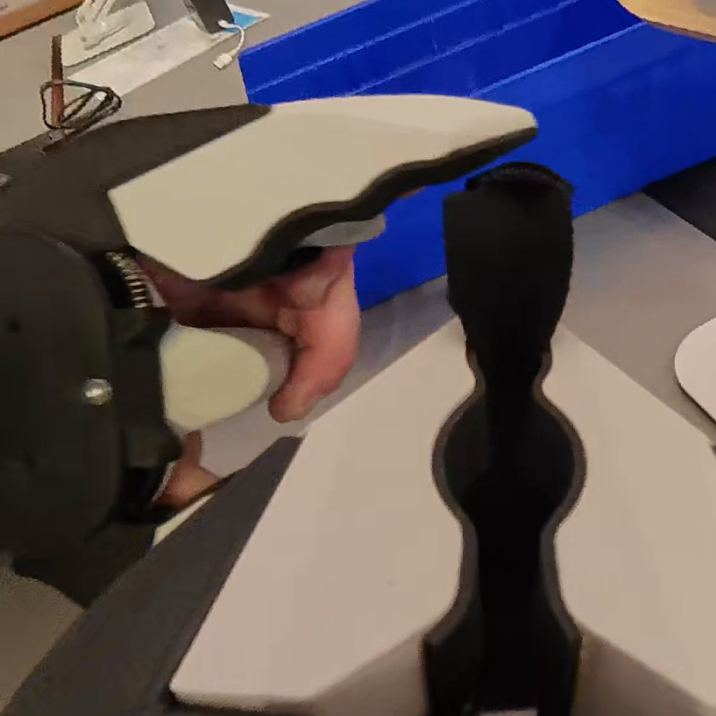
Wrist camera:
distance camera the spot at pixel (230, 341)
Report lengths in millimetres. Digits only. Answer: 194
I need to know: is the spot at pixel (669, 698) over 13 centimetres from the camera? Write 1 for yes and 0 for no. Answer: 0
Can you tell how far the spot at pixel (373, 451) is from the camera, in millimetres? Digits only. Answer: 94
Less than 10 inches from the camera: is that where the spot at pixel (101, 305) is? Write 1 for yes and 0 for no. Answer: 1
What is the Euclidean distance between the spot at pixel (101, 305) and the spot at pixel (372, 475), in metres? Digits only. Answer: 0.100
